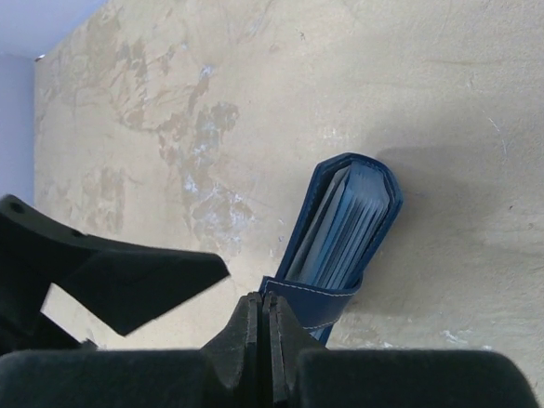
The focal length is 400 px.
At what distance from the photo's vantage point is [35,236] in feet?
0.65

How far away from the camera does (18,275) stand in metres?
0.19

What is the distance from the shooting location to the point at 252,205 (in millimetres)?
314

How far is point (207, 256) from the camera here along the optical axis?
8.80 inches

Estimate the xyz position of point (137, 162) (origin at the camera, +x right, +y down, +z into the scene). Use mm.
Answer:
(-152, -47, 453)

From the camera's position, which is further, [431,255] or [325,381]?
[431,255]

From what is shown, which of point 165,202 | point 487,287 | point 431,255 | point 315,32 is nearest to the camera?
point 487,287

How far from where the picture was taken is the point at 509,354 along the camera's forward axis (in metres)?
0.18

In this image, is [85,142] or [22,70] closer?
[85,142]

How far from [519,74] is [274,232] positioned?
177mm

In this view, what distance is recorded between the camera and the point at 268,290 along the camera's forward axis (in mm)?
157

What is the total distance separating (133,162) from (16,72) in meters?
0.49

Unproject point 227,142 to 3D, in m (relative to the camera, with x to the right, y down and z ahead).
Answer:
(-0.037, -0.051, 0.336)

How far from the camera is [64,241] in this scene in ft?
0.67

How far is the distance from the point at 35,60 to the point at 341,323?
2.575ft

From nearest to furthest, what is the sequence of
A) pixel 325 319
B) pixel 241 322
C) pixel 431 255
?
1. pixel 241 322
2. pixel 325 319
3. pixel 431 255

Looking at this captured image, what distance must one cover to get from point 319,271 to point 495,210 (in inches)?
3.58

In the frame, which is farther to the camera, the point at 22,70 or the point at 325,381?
the point at 22,70

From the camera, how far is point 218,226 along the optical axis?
13.54 inches

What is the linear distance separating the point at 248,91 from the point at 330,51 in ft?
0.26

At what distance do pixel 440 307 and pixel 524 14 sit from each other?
0.474 ft

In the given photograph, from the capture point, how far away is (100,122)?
1.730 feet

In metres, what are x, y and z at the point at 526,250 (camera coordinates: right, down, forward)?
(0.115, 0.021, 0.181)
